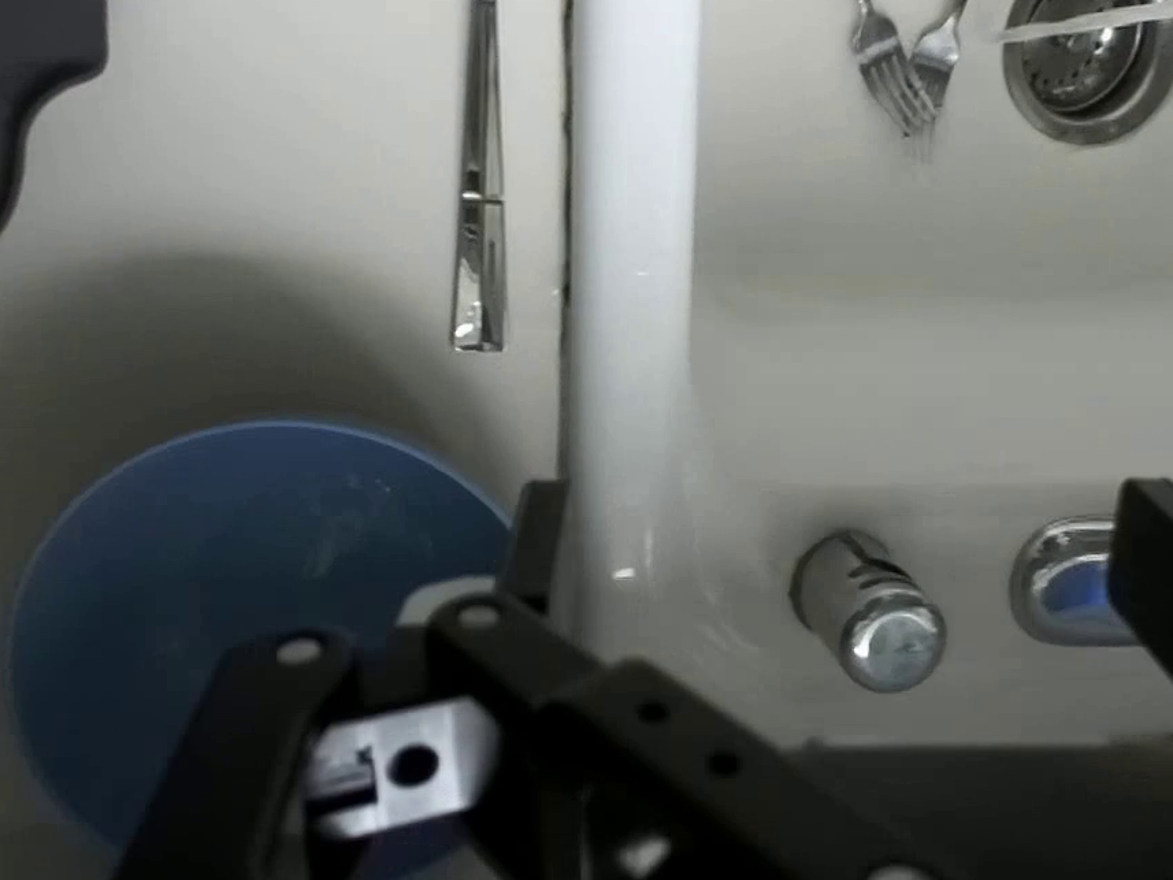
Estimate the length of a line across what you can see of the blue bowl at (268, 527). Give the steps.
Physical size ≈ 15.1 cm
Opposite edges: (20, 730), (405, 446)
Size in the image = √((405 − 20)² + (730 − 446)²) = 478 px
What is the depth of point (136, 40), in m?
0.324
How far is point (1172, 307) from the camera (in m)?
0.594
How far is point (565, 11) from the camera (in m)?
0.347
